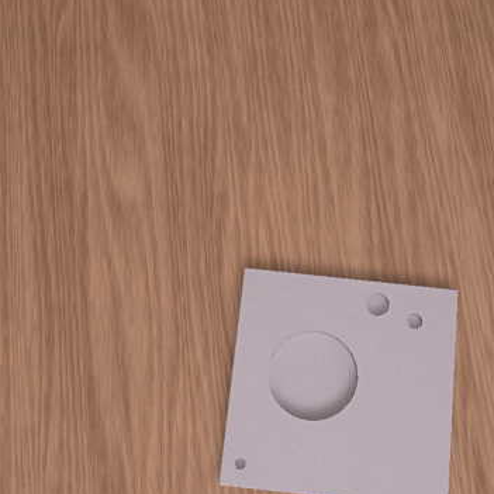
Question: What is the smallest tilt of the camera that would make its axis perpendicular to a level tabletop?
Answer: roughly 16°

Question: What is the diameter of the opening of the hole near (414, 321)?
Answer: roughly 0.8 cm

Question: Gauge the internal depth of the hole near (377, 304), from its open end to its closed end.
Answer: roughly 0.5 cm

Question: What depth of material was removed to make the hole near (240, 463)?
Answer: roughly 0.3 cm

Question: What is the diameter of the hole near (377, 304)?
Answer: roughly 1.2 cm

